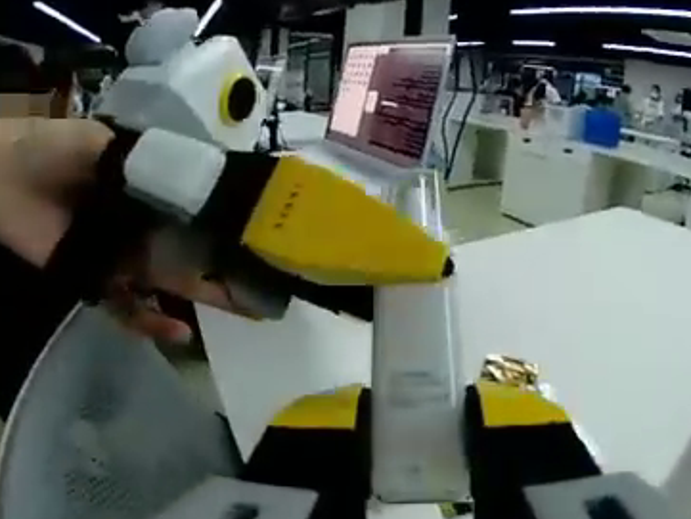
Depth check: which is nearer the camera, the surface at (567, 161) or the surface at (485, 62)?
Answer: The surface at (567, 161)
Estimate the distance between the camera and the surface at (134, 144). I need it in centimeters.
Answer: 12.0 centimetres
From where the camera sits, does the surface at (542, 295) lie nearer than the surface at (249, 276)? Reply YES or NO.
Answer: NO
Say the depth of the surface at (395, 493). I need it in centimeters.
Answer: 9.6 centimetres
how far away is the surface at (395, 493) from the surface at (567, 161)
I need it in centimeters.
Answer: 284.4 centimetres
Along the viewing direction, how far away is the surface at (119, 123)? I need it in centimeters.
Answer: 14.8 centimetres
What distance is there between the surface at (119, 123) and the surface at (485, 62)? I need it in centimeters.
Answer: 550.2 centimetres
